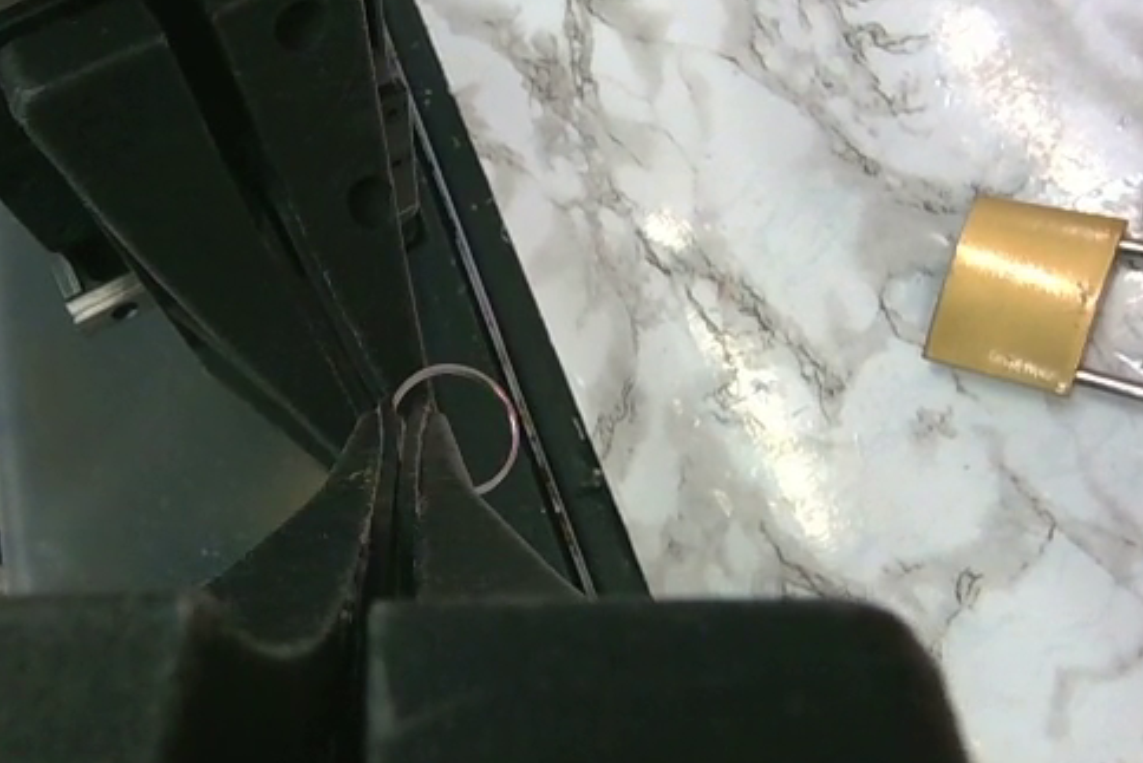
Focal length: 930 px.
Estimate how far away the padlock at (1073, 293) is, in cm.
33.9
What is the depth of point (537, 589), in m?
0.078
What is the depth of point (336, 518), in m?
0.098
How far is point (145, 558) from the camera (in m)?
0.650
